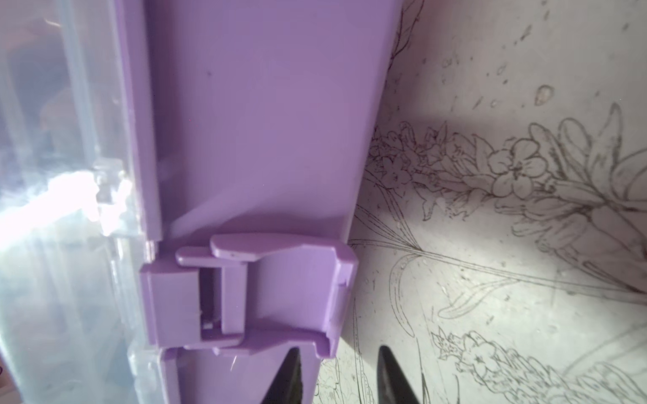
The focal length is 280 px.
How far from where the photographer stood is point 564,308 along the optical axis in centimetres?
10.3

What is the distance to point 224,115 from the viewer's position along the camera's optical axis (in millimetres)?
78

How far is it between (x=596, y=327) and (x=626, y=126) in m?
0.065

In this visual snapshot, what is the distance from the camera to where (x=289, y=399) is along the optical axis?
7.3cm

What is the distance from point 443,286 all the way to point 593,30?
111 millimetres

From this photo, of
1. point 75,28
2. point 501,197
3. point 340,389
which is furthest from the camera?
point 340,389

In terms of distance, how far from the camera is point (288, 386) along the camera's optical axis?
0.251ft

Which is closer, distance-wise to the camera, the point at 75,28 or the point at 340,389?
the point at 75,28

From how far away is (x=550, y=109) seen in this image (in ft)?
0.321

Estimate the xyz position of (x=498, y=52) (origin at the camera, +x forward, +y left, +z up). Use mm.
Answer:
(109, -70, 55)

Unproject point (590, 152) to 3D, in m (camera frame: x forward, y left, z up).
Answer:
(0.091, -0.090, 0.015)

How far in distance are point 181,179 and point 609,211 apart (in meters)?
0.134

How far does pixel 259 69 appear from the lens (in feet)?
0.249

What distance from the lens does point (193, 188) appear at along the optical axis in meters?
0.085

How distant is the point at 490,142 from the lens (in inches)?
4.56

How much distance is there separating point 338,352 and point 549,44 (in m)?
0.227

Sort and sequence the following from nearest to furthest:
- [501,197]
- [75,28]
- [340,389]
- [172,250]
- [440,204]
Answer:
[75,28] → [172,250] → [501,197] → [440,204] → [340,389]

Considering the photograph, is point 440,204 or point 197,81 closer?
point 197,81

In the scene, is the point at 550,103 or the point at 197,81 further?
the point at 550,103

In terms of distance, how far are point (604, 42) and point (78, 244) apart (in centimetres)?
16.9

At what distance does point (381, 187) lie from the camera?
170 mm

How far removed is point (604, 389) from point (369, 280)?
0.117 meters

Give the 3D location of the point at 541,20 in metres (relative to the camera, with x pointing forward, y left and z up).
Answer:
(0.097, -0.077, 0.060)
